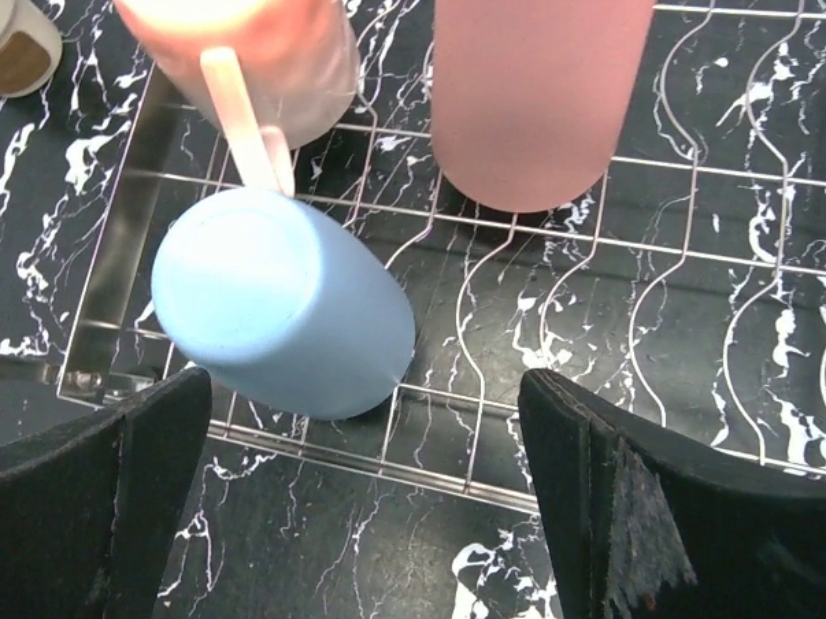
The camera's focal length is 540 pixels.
* **end effector tip to the tan cup near (4, 36) distance:** 34.9 centimeters
* **sideways offset of the salmon-red tumbler near (544, 91) from fingertips:** right by 6.0 centimeters
* **jaw tips to the salmon-red tumbler near (544, 91) forward along the gripper's pointing direction:** 8.9 centimeters
* **the pale pink mug near (234, 36) horizontal side vs hand:** left
